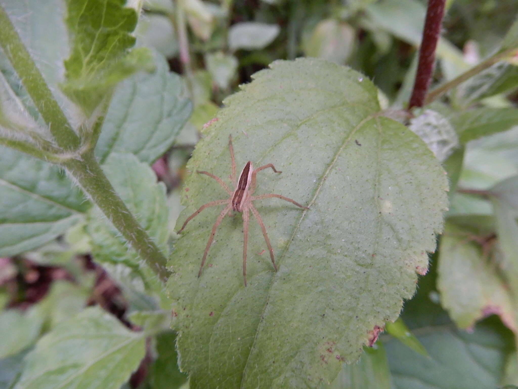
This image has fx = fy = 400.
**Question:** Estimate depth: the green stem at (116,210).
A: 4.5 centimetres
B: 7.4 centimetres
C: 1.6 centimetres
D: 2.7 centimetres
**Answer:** B

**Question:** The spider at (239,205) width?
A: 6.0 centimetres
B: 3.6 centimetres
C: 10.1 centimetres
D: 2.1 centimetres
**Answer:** D

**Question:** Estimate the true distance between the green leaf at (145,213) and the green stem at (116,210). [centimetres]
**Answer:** 1.6 centimetres

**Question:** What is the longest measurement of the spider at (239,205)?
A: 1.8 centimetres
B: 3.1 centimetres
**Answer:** B

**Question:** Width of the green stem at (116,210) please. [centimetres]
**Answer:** 0.4 centimetres

